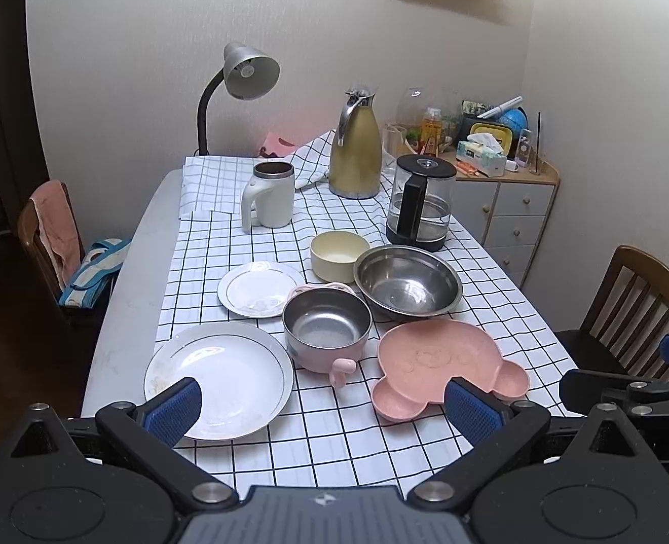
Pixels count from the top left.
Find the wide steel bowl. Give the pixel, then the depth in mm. 408,281, 688 mm
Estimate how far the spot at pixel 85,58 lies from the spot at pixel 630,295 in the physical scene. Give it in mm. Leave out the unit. 1889
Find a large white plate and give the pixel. 219,381
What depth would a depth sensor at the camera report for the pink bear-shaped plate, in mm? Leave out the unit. 540
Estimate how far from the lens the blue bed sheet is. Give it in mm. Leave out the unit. not found
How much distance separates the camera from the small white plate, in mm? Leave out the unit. 664
